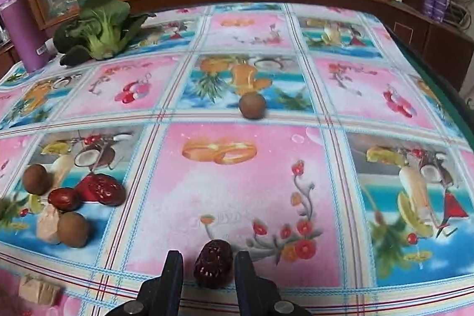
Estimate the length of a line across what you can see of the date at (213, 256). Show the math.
Actual size: about 2.5 cm
Edge pixels: (211, 288), (215, 239)
Size in the image = sqrt((215 - 211)^2 + (288 - 239)^2) = 49 px
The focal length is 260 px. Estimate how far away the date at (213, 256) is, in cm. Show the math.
Distance from the camera = focal length * actual size / size in the image = 260 * 2.5 / 49 = 13.3 cm
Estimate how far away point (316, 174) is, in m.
0.166
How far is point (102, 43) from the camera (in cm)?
30.8
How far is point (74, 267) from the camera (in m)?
0.143
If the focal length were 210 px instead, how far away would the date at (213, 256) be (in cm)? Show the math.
Distance from the camera = focal length * actual size / size in the image = 210 * 2.5 / 49 = 10.7 cm
